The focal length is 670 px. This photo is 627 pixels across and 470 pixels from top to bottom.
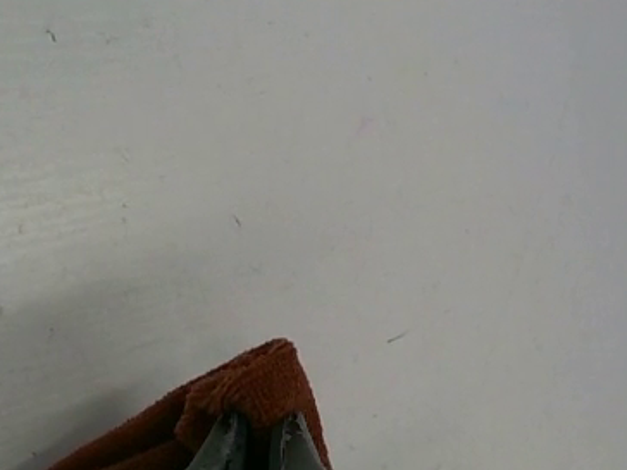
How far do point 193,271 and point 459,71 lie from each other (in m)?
0.17

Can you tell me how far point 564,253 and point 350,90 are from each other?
0.514ft

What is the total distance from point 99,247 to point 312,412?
79mm

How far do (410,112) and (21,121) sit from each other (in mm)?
158

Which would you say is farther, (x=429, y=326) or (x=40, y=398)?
(x=429, y=326)

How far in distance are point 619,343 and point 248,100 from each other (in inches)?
10.38

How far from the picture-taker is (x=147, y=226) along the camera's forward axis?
0.20 meters

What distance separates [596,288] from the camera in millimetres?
365

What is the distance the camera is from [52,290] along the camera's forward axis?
0.587 feet

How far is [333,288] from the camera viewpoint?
243 millimetres

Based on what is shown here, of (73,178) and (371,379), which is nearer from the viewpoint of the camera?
(73,178)

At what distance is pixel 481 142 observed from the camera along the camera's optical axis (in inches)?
12.38

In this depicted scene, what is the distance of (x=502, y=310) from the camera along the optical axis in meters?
0.31

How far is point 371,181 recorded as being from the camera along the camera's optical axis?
0.867 ft

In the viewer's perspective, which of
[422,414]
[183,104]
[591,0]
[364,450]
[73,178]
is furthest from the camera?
[591,0]

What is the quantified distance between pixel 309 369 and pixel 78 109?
0.364 ft

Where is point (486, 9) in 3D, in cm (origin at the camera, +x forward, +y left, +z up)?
(33.2, -8.2, 10.6)

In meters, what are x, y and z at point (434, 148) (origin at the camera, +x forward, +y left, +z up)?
(0.292, -0.052, 0.036)

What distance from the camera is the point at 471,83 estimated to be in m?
0.32

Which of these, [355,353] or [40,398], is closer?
[40,398]

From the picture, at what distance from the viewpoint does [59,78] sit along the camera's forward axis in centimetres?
19.0

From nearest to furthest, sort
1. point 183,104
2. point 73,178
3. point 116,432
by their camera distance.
point 116,432
point 73,178
point 183,104

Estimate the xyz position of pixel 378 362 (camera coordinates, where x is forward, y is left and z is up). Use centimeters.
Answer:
(25.2, -2.4, -4.8)
